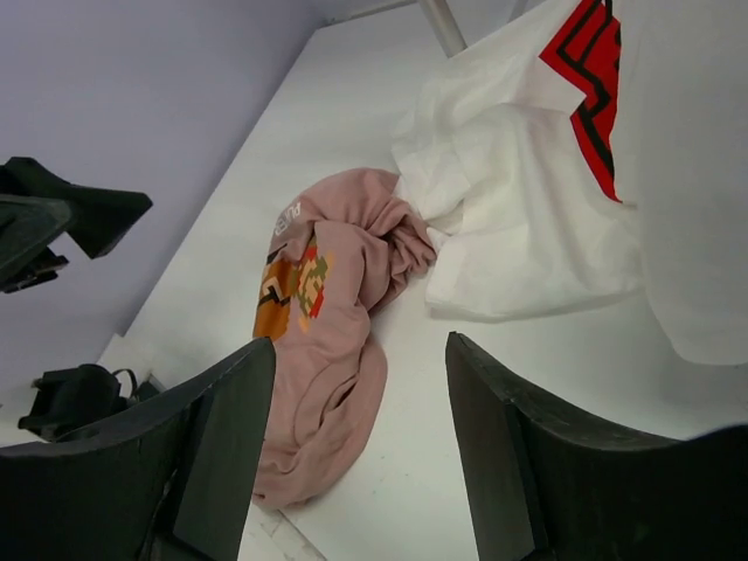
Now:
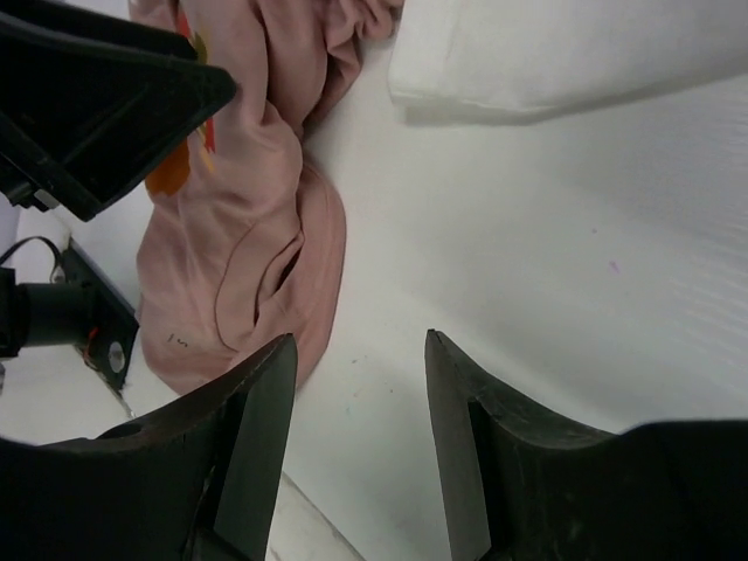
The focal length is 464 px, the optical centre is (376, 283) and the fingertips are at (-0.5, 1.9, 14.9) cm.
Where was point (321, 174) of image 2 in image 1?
[375, 341]
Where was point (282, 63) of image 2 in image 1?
[369, 278]
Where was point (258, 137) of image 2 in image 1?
[350, 311]
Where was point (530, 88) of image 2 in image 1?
[499, 304]
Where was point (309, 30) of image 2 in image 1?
[385, 264]
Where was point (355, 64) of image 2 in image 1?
[404, 284]
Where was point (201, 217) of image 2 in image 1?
[296, 355]
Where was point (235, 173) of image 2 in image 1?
[325, 331]
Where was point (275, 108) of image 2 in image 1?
[359, 299]
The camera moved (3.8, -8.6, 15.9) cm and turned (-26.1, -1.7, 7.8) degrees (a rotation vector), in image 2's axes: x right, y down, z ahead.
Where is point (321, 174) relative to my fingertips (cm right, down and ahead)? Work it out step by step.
Same point in image 1: (375, 341)
Lens distortion: small
With the camera's turn undone = (375, 341) rotated by (26.1, 1.7, -7.8) degrees = (382, 123)
Parallax in x = 382 - 321 = 61 px
Pixels from centre = 382 - 376 = 6 px
Depth = (focal length × move right - pixels from centre × move ahead) / parallax = (464 × 3.8 - 6 × 15.9) / 61 = (1763.2 - 95.4) / 61 = 1667.8 / 61 = 27.3 cm
Right of the camera = (x - centre x) × depth / focal length = (321 - 376) × 27.3 / 464 = -3.2 cm
Down from the camera = (y - centre y) × depth / focal length = (174 - 283) × 27.3 / 464 = -6.4 cm
From the fingertips = (right, down, depth) - fingertips = (-3.2, -6.4, 27.3) - (-0.5, 1.9, 14.9) = (-2.7, -8.3, 12.4) cm
Would closing now pinch that exact spot? no
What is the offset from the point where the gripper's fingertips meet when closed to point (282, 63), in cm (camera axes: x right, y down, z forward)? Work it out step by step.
Same point in image 1: (369, 278)
Lens distortion: small
With the camera's turn undone = (369, 278) rotated by (26.1, 1.7, -7.8) degrees = (367, 50)
Parallax in x = 367 - 282 = 85 px
Pixels from centre = 367 - 376 = -9 px
Depth = (focal length × move right - pixels from centre × move ahead) / parallax = (464 × 3.8 - (-9) × 15.9) / 85 = (1763.2 - (-143.1)) / 85 = 1906.3 / 85 = 22.4 cm
Right of the camera = (x - centre x) × depth / focal length = (282 - 376) × 22.4 / 464 = -4.5 cm
Down from the camera = (y - centre y) × depth / focal length = (63 - 283) × 22.4 / 464 = -10.6 cm
From the fingertips = (right, down, depth) - fingertips = (-4.5, -10.6, 22.4) - (-0.5, 1.9, 14.9) = (-4.0, -12.5, 7.5) cm
Would closing now pinch that exact spot? no
